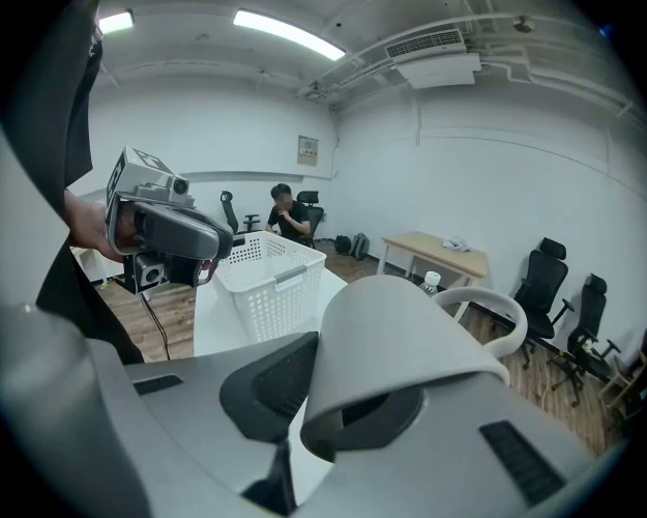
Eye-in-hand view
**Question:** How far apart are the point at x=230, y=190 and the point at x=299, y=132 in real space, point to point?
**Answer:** That's roughly 1.66 m.

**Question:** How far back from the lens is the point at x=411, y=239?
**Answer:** Maybe 1.59 m.

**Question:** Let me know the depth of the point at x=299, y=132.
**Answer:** Close to 2.44 m.

